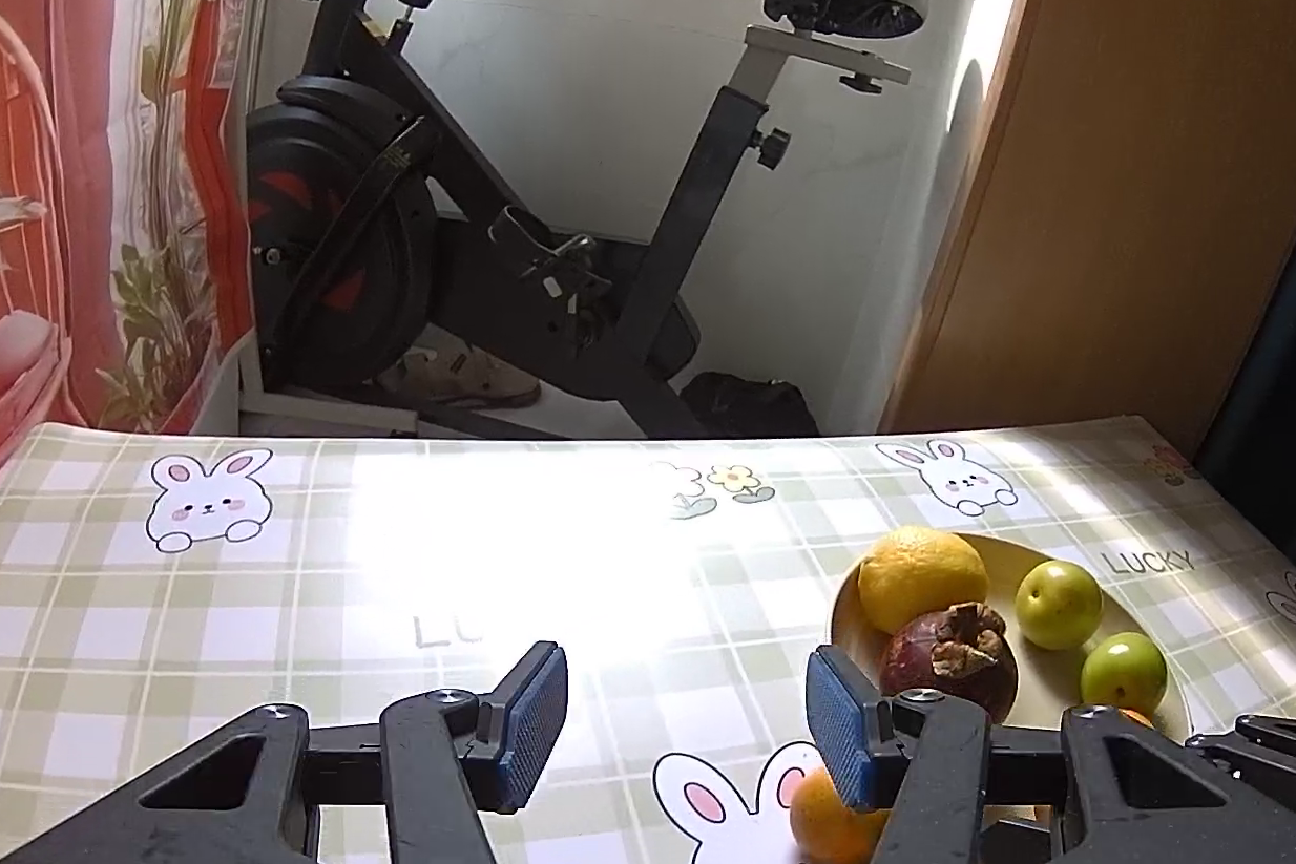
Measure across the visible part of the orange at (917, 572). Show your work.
Physical size ≈ 5.8 cm
Edges: (859, 594), (977, 551)
Apparent size = √((977 − 859)² + (594 − 551)²) = 126 px
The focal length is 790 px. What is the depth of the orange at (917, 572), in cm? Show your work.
Depth = focal length × physical size ÷ apparent size = 790 × 5.8 ÷ 126 = 36.4 cm
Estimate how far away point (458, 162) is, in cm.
96.1
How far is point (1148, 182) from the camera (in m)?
0.536
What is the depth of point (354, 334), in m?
1.118
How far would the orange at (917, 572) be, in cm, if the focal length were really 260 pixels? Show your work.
Depth = focal length × physical size ÷ apparent size = 260 × 5.8 ÷ 126 = 12.0 cm
